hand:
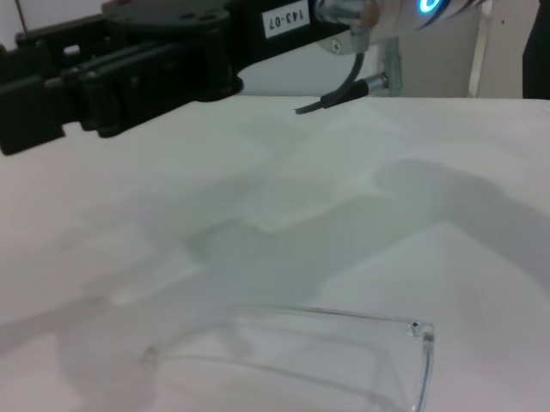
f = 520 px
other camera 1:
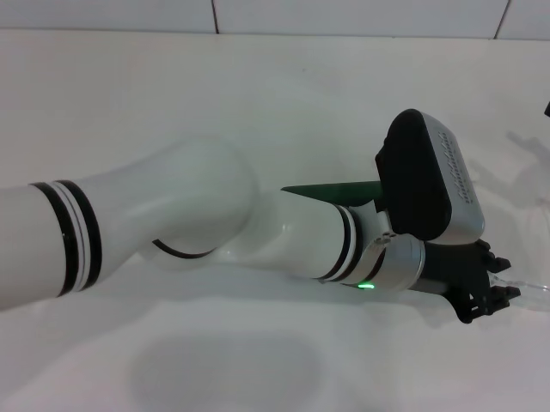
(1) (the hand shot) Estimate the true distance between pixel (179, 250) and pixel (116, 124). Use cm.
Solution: approximately 23.7 cm
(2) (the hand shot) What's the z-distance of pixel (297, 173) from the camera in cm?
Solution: approximately 44.1 cm
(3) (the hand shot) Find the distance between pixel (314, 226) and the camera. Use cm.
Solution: approximately 37.7 cm
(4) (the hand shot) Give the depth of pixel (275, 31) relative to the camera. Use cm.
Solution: approximately 16.3 cm
